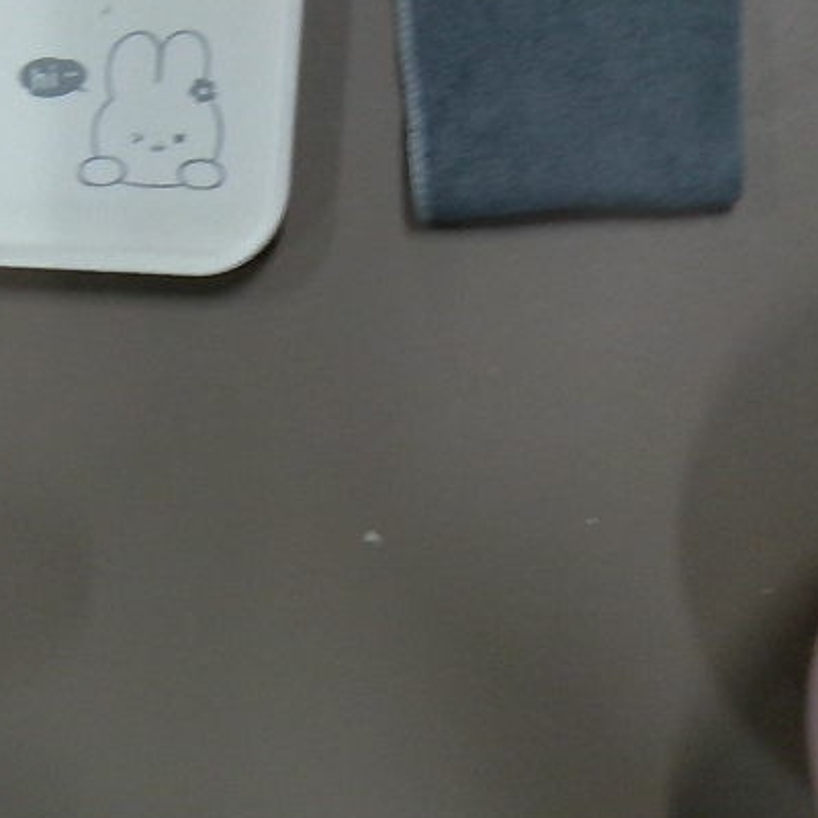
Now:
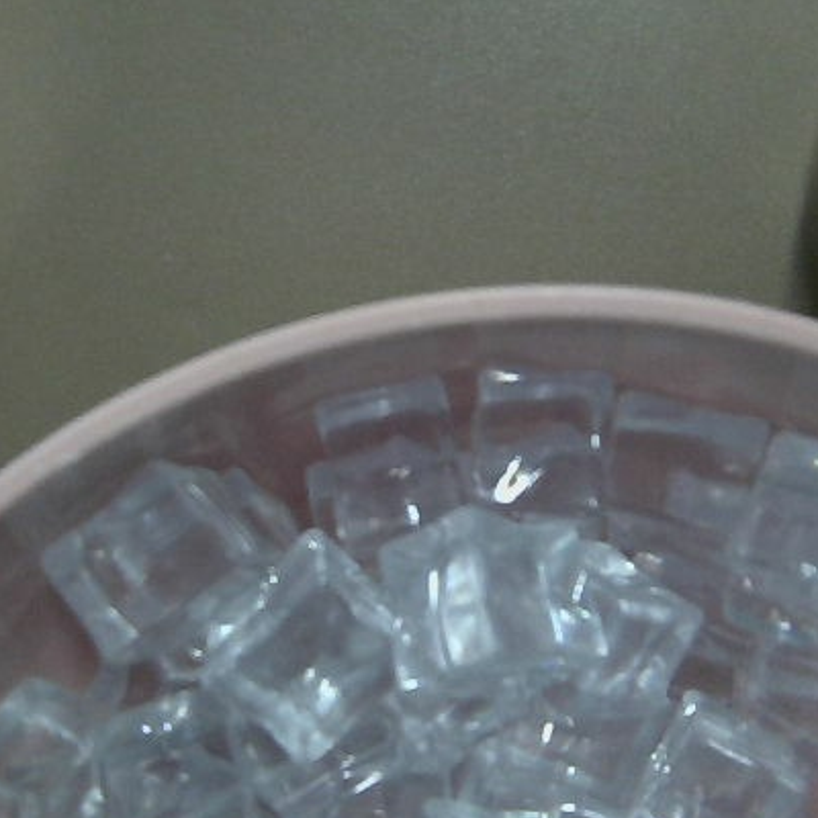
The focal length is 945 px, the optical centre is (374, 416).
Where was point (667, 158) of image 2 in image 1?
out of view
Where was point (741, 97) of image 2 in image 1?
out of view
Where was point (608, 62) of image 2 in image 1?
out of view
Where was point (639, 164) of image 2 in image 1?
out of view
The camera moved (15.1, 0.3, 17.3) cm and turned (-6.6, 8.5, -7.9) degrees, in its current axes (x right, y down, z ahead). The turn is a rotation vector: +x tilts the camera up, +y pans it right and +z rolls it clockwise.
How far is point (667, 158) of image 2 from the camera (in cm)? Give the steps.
Same point in image 1: out of view, so can't triangulate
Depth by eye ≈ 19.7 cm
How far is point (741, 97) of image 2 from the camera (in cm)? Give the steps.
Same point in image 1: out of view, so can't triangulate
Depth by eye ≈ 19.7 cm
